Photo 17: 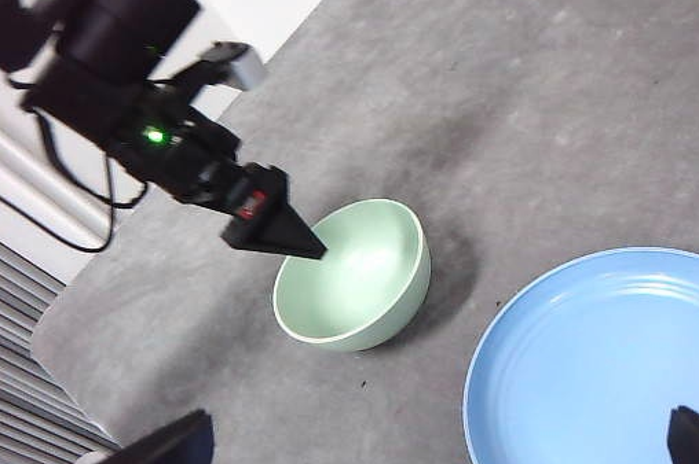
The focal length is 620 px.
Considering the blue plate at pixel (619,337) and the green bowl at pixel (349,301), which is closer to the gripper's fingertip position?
the blue plate

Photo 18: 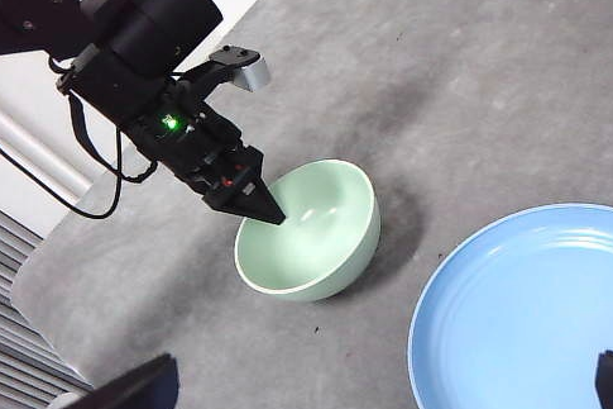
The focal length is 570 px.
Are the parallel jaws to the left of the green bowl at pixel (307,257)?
no

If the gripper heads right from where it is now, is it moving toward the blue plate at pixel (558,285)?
yes

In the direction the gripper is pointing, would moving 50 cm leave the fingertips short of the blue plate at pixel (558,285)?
no

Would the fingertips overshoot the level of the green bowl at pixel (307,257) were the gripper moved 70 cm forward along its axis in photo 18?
yes

